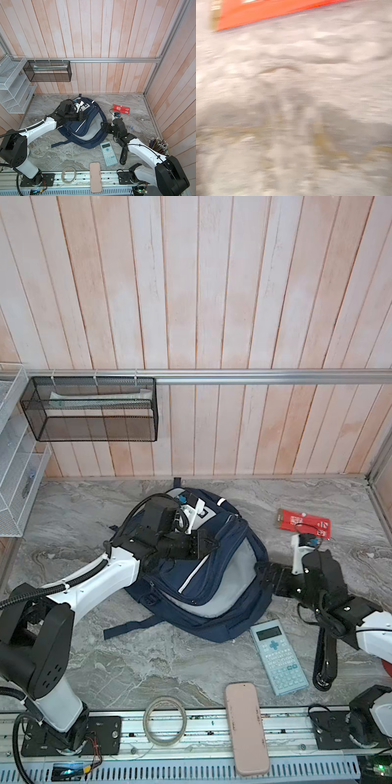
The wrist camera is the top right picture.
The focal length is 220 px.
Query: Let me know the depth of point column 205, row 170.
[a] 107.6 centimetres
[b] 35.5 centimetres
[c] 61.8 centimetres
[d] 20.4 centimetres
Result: [d] 20.4 centimetres
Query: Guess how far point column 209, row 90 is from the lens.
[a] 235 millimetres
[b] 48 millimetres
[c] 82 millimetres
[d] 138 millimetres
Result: [a] 235 millimetres
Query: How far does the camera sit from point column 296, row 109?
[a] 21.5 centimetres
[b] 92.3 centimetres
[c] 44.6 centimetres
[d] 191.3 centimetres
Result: [a] 21.5 centimetres
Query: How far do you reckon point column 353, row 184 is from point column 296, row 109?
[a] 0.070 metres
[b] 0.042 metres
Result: [a] 0.070 metres
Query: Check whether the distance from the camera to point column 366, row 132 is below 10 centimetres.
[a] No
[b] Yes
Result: [a] No
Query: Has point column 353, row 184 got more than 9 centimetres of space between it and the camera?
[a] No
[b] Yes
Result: [b] Yes
